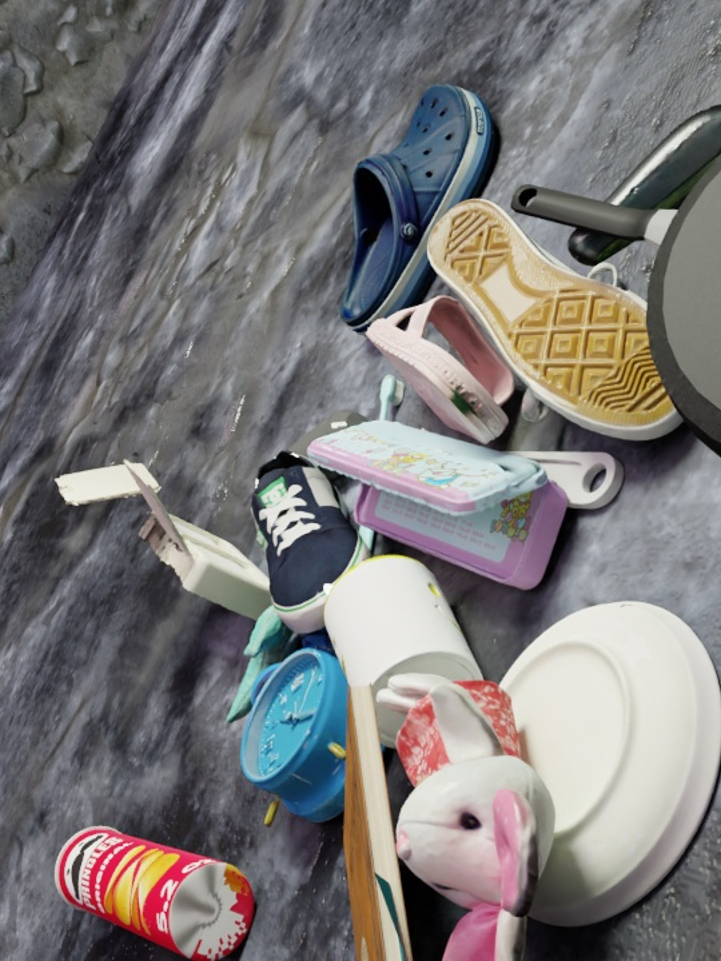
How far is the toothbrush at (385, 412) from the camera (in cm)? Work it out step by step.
Edge pixels: (393, 374), (371, 554)
Physical size parallel to the image plane ≈ 14.8 cm
Apparent size = √((393 - 371)² + (554 - 374)²) = 181 px
Focal length ≈ 1230 px
Depth = focal length · physical size / apparent size = 1230 · 14.8 / 181 = 100.6 cm
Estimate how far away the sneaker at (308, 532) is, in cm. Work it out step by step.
Edge pixels: (281, 451), (320, 630)
Physical size parallel to the image plane ≈ 14.0 cm
Apparent size = √((320 - 281)² + (630 - 451)²) = 183 px
Depth = focal length · physical size / apparent size = 1230 · 14.0 / 183 = 94.1 cm
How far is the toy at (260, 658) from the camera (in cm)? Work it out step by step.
Edge pixels: (275, 608), (229, 722)
Physical size parallel to the image plane ≈ 9.6 cm
Apparent size = √((275 - 229)² + (722 - 608)²) = 123 px
Depth = focal length · physical size / apparent size = 1230 · 9.6 / 123 = 96.0 cm
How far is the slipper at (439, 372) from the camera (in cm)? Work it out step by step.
Edge pixels: (396, 312), (501, 435)
Physical size parallel to the image plane ≈ 11.7 cm
Apparent size = √((501 - 396)² + (435 - 312)²) = 162 px
Depth = focal length · physical size / apparent size = 1230 · 11.7 / 162 = 88.8 cm
